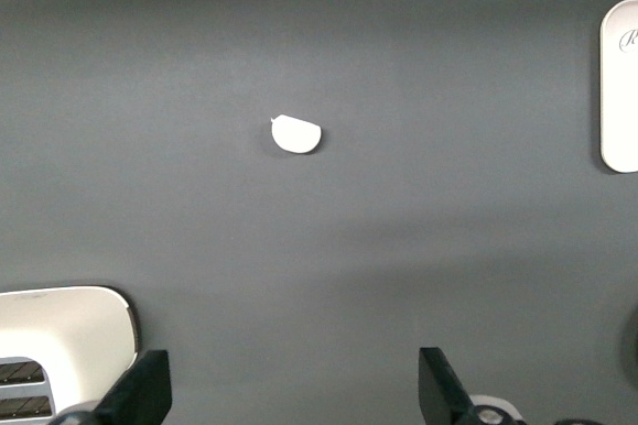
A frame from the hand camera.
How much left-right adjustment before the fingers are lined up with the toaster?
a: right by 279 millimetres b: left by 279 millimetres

b

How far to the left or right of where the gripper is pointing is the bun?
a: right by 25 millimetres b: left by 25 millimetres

b

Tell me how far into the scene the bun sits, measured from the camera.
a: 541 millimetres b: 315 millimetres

a

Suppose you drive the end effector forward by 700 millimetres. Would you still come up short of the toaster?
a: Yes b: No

b

